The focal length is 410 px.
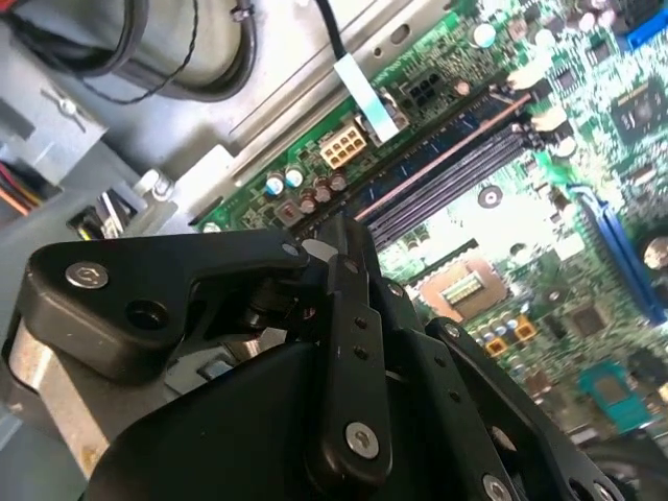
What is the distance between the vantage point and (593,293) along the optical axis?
0.755 ft

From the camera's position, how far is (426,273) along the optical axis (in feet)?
0.73

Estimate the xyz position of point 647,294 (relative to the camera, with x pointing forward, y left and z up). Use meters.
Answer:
(0.225, -0.173, -0.025)

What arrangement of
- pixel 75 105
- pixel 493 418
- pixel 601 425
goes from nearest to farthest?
pixel 493 418, pixel 75 105, pixel 601 425

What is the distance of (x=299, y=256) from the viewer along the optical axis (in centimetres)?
11.2

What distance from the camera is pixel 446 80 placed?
0.571 feet

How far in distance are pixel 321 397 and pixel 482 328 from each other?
19.3 centimetres

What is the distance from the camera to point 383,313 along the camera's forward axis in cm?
11.0

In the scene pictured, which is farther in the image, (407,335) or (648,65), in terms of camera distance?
(648,65)

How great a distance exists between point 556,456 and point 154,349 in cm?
7.9

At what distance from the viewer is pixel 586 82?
0.581 feet

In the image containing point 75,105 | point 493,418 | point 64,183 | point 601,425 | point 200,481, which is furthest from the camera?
point 601,425

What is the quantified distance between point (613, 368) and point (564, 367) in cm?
2.8

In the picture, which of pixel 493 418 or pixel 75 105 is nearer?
pixel 493 418

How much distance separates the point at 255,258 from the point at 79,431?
0.162 feet

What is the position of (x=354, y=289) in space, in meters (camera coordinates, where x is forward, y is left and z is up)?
(0.108, -0.006, -0.010)

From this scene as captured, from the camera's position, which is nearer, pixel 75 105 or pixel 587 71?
pixel 75 105

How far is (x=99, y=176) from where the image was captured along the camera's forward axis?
17.7 cm

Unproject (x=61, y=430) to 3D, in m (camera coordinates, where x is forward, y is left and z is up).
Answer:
(0.065, 0.043, -0.029)

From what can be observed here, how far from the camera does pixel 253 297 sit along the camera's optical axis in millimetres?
105

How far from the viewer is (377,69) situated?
18.0 cm

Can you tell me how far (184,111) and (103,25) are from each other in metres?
0.05

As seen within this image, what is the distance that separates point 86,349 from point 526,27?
187 millimetres
